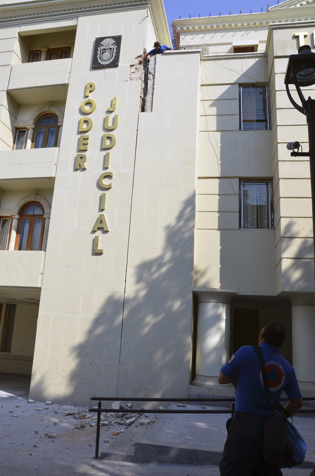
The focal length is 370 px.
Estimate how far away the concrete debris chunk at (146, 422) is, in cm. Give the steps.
Edges: (138, 422), (153, 422)
Real size ≈ 31.3 cm
Size in the image = 153 - 138 = 15 px
Distance = focal length × real size / size in the image = 370 × 31.3 / 15 = 772.1 cm
